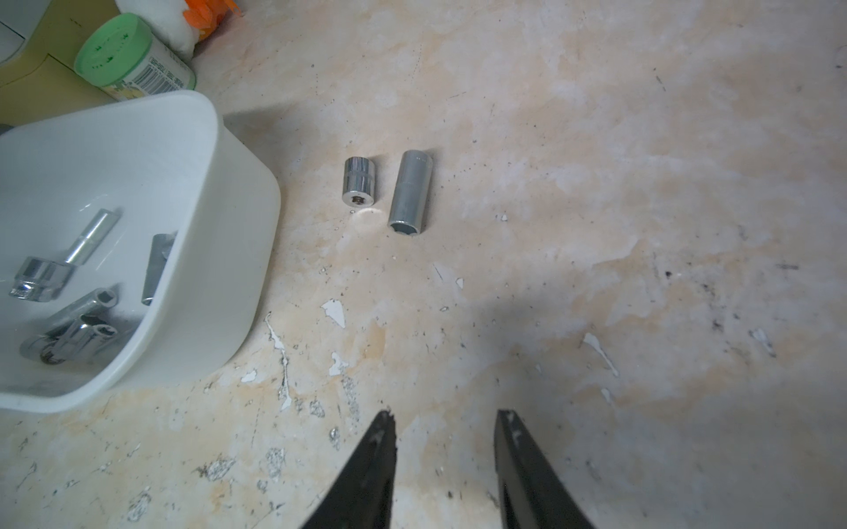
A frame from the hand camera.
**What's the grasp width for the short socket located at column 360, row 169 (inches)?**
Approximately 0.8 inches.

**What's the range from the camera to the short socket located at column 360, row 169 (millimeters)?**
Approximately 187 millimeters.

